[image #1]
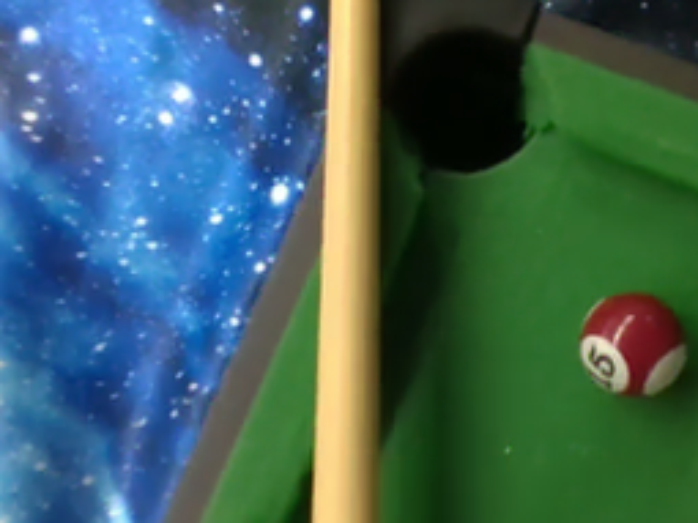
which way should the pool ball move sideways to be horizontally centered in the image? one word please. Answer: left
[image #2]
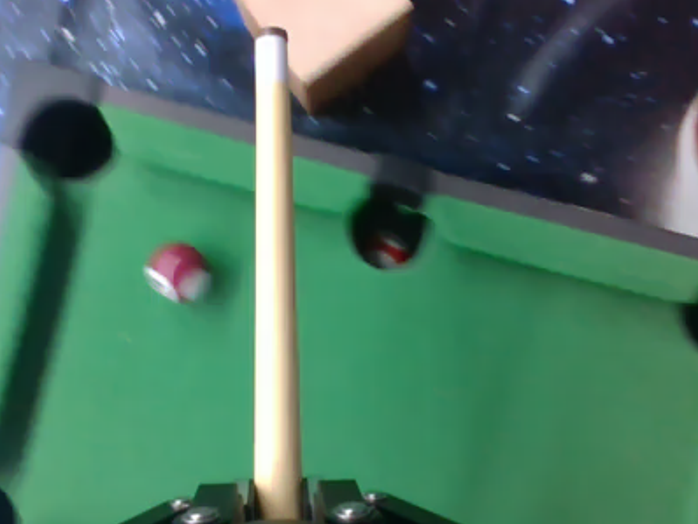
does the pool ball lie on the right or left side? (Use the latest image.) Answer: left
